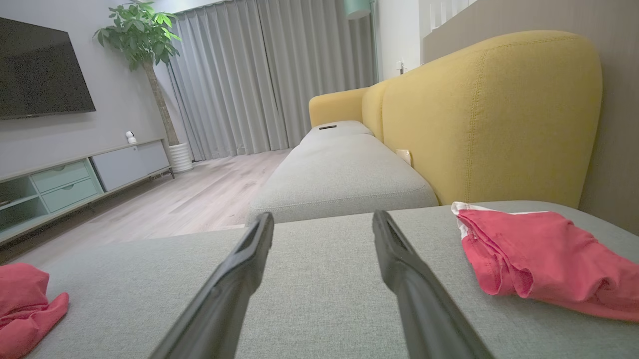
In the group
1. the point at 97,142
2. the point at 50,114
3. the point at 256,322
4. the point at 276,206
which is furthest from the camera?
the point at 97,142

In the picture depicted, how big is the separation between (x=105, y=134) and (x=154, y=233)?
187.9 cm

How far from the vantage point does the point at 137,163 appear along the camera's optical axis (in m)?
2.46

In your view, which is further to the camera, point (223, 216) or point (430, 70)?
point (223, 216)

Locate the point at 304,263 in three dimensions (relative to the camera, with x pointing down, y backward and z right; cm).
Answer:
(8.7, -33.7, -2.1)

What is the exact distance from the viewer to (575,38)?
0.47 m

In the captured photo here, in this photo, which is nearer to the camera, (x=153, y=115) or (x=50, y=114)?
(x=50, y=114)

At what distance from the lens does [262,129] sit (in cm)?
383.9

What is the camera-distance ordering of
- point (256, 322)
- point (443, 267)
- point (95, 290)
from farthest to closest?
1. point (95, 290)
2. point (443, 267)
3. point (256, 322)

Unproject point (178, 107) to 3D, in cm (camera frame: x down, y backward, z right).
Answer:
(-144.3, -378.0, -218.9)

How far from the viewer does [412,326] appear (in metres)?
0.07

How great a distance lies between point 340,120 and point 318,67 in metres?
1.17

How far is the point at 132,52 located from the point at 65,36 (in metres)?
0.70

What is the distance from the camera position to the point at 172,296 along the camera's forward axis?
31.5 centimetres

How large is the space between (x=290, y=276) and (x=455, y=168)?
1.697 ft

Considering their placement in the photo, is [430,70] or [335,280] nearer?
[335,280]

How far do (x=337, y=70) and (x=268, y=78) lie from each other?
3.284 feet

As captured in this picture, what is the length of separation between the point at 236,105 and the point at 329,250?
3.91 meters

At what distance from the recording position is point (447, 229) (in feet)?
1.23

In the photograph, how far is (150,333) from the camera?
0.27 metres

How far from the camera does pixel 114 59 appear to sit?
107.95 inches

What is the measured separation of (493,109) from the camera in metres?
0.52

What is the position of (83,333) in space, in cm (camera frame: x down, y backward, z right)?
(15.9, -27.8, -28.1)
